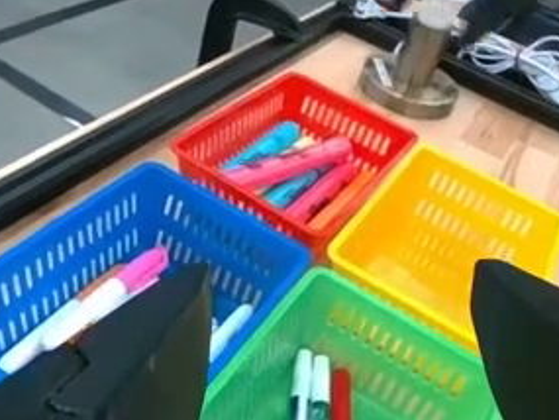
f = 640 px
1. Need to know how much deeper pixel (116, 52) is than pixel (285, 242). (Unit: m) Tell me briefly.
Pixel (116, 52) sits 1.95 m further back.
2. please estimate depth for pixel (516, 364)
(Unit: m) Tell me briefly.
About 0.09 m.
3. What is the distance between the camera and pixel (91, 26) (m)? Tell me briefly.
Maybe 2.40 m.
